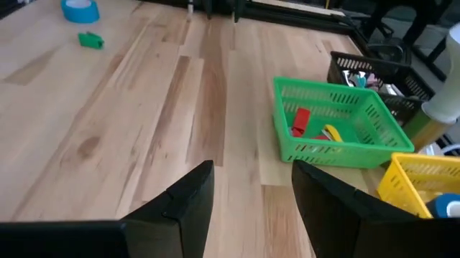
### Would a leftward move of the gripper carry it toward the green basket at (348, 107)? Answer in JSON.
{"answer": false}

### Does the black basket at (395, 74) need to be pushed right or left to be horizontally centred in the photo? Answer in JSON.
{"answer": "left"}

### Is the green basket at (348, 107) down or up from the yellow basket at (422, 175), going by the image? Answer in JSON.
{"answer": "up"}

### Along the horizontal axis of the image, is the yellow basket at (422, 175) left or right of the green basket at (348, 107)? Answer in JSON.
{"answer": "right"}

